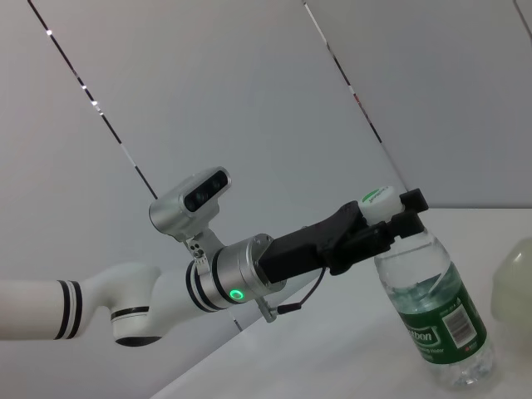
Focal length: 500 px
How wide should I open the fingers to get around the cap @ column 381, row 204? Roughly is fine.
Something like 32 millimetres.
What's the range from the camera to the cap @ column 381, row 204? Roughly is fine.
Its depth is about 411 millimetres.
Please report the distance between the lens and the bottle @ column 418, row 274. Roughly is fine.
About 397 millimetres from the camera.
